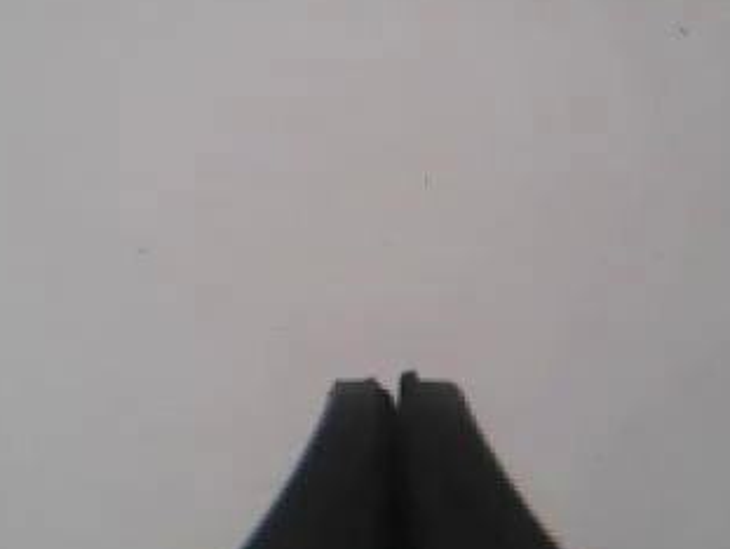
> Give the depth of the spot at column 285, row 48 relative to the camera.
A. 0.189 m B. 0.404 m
B
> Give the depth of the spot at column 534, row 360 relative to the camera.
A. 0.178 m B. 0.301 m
B
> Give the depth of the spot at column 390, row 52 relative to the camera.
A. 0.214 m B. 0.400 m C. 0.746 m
B
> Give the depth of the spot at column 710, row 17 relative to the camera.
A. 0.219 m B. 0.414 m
B
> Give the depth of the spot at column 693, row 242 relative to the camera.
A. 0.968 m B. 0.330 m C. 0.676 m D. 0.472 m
B
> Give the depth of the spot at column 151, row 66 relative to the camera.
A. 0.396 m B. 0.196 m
A
